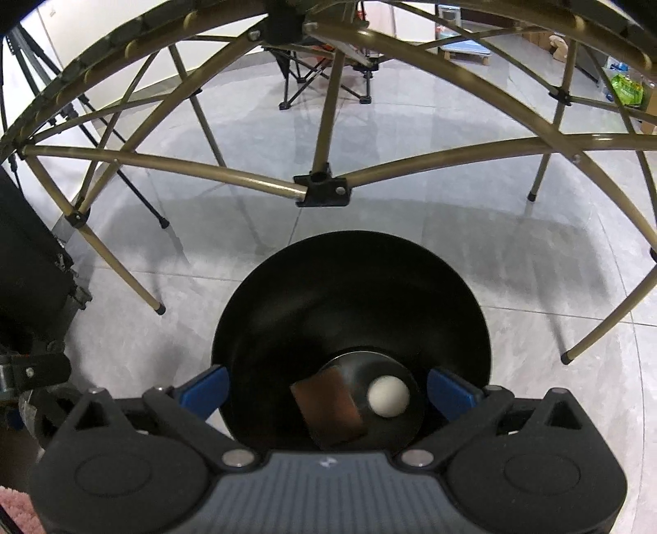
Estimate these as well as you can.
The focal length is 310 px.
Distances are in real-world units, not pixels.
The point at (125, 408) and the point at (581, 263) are 78.6 cm apart.
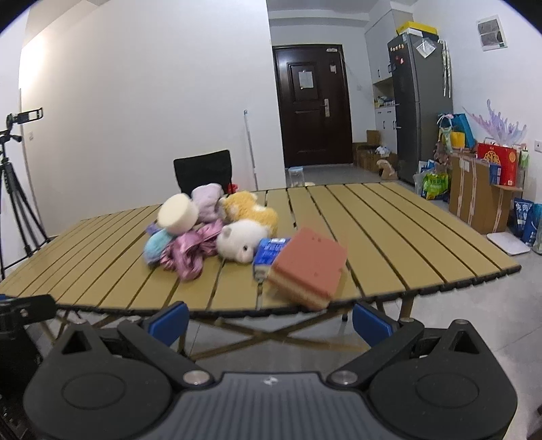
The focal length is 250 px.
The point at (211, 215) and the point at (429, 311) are 92.3 cm apart.
